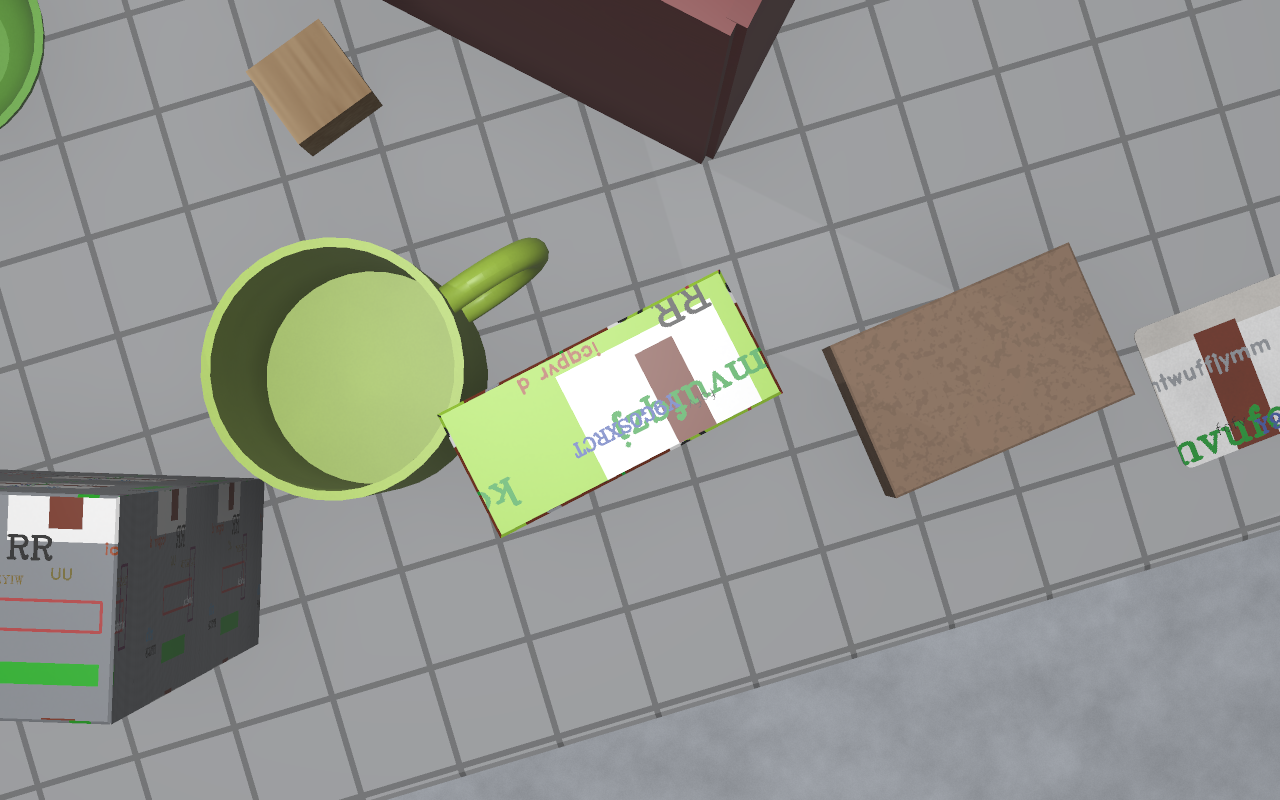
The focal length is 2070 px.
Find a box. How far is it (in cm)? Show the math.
Pixel: (610, 403)
Edges: (469, 476), (751, 331)
Apparent size = sqrt((751 - 469)^2 + (476 - 331)^2) = 317 px
True size ≈ 8.6 cm
Distance = focal length * true size / apparent size = 2070 * 8.6 / 317 = 56.2 cm
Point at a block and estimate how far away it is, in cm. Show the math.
Pixel: (314, 88)
Edges: (282, 45), (345, 132)
Apparent size = sqrt((345 - 282)^2 + (132 - 45)^2) = 107 px
True size ≈ 3.8 cm
Distance = focal length * true size / apparent size = 2070 * 3.8 / 107 = 73.5 cm
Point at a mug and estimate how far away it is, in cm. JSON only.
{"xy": [350, 363], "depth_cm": 74.8}
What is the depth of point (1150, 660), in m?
1.63
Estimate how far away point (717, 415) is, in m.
0.56
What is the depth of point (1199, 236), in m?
0.75
